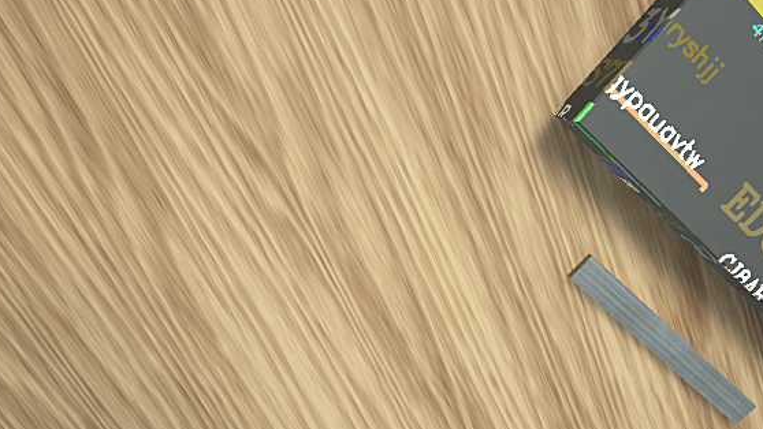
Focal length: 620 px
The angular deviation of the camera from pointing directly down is 16 degrees.
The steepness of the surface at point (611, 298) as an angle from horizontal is 0 degrees.
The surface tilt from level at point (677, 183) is 0 degrees.
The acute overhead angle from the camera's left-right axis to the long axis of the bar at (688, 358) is 41 degrees.
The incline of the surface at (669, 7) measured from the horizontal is 89 degrees.
